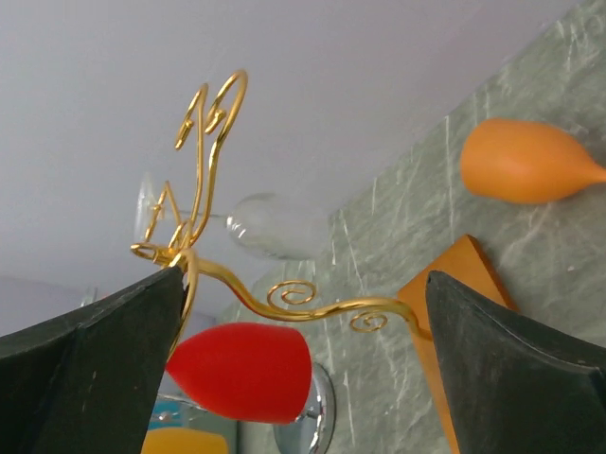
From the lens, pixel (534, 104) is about 0.443 metres away.
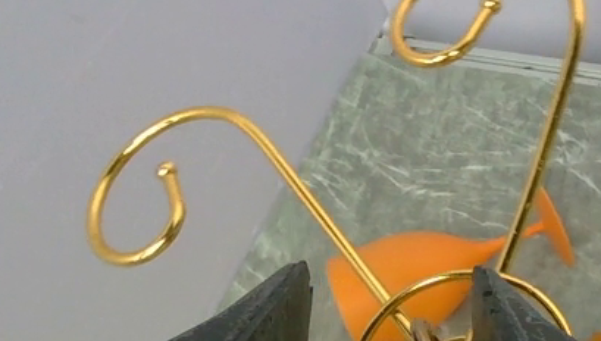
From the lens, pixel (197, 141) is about 0.535 metres away.
